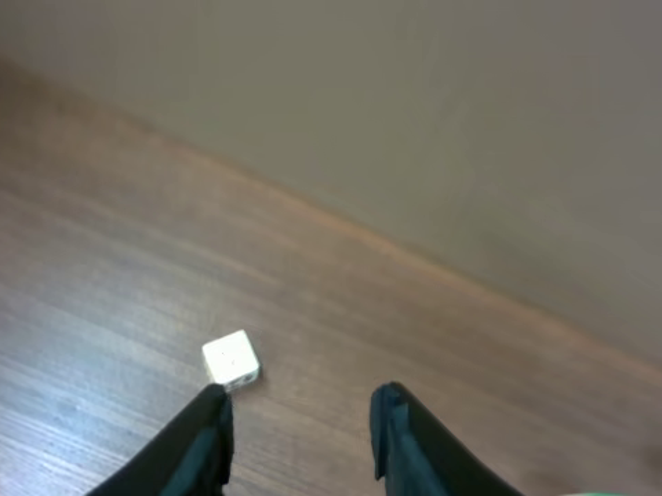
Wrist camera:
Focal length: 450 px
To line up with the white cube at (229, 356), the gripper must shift left.
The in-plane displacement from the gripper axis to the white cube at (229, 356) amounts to 5 cm left and 13 cm down.
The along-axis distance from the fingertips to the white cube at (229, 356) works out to 17 cm.
